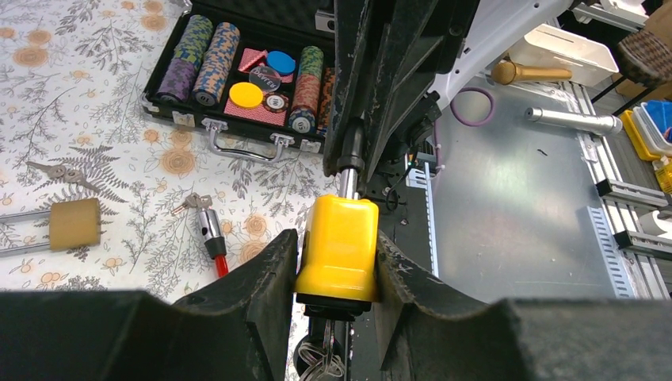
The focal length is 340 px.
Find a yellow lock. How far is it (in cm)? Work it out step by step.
Pixel: (341, 228)
Opposite edges: (335, 297), (347, 199)
Size in pixels = sqrt((347 - 335)**2 + (297 - 199)**2) = 99 px
True size ~ 3.2 cm
Distance = focal length * true size / size in pixels = 340 * 3.2 / 99 = 11.0 cm
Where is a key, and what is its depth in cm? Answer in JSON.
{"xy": [57, 170], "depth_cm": 42.1}
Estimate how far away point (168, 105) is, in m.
0.46
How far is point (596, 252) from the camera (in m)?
0.60
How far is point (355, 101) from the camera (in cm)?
13.5
